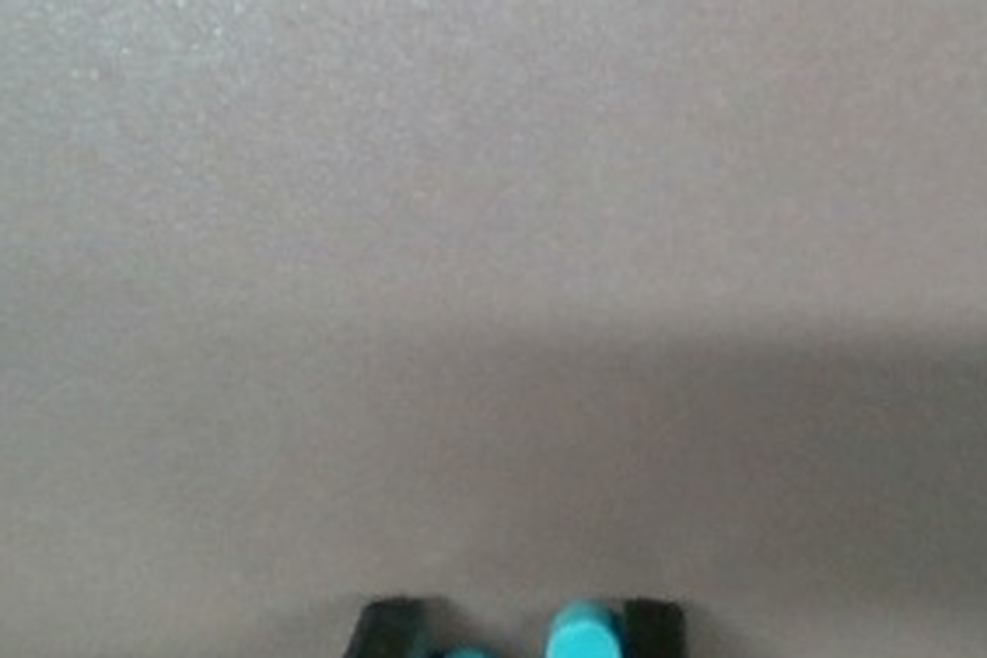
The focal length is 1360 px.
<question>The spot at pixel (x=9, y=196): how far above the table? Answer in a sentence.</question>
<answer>The spot at pixel (x=9, y=196) is 0.0 centimeters above the table.</answer>
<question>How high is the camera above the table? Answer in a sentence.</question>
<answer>The camera is 15.9 centimeters above the table.</answer>
